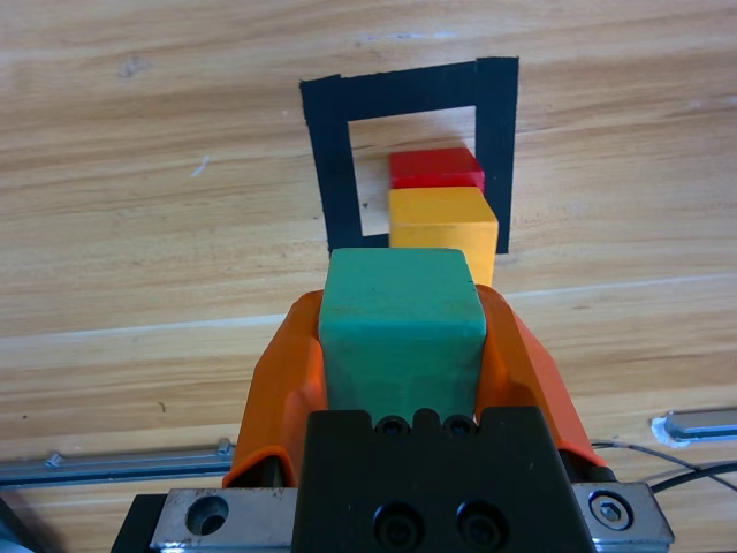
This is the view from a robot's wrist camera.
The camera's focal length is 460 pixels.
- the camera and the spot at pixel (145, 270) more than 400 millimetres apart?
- No.
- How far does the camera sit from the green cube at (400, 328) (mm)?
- 110 millimetres.
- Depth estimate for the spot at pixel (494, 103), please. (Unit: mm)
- 217 millimetres.
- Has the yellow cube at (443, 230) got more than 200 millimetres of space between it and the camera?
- No.
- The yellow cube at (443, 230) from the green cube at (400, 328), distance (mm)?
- 66 millimetres.
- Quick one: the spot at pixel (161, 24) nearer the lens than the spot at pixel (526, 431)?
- No.
